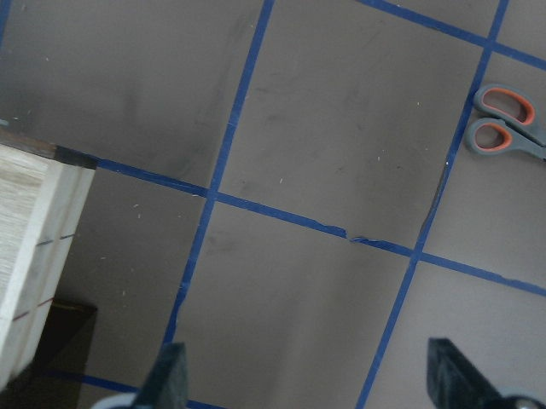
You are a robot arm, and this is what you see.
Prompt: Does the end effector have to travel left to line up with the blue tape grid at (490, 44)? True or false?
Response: false

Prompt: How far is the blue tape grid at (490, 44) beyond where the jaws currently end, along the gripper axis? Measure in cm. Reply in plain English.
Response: Depth-wise, along the approach, the blue tape grid at (490, 44) lies in front of the fingers by 28.5 cm.

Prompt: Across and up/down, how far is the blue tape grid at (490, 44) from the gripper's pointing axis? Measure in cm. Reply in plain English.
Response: In the end effector's frame, pointing the fingers straight at the blue tape grid at (490, 44) calls for a shift of 21.5 cm to the right and 20.2 cm up.

